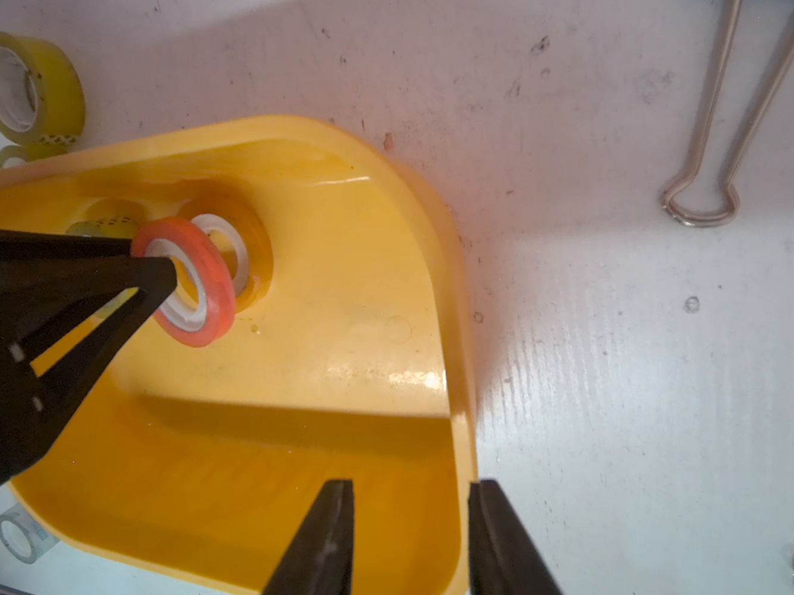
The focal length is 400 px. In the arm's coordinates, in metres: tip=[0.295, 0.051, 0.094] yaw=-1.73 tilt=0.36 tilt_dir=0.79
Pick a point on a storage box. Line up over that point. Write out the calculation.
Storage box: pixel (300, 389)
Where the gripper would land: (447, 445)
Gap right in the image ≈ -0.095 m
Gap up in the image ≈ -0.034 m (measured in the arm's xy plane; from this camera angle, the point appears above the landing spot)
Image right, in the arm's axes = (cos(yaw), sin(yaw)) = (cos(-1.73), sin(-1.73)) = (-0.159, -0.987)
Image up, in the arm's axes = (-sin(yaw), cos(yaw)) = (0.987, -0.159)
Move = gap right × image right + gap up × image up = -0.095 × (-0.159, -0.987) + (-0.034) × (0.987, -0.159) = (-0.018, 0.099) m
Goal = tip + move = (0.295, 0.051) + (-0.018, 0.099) = (0.277, 0.150) m
Distance to move = √((-0.018)² + 0.099²) = 0.101 m
Lined up to begin with (within 0.02 m)? 0.101 ≥ 0.02, so no
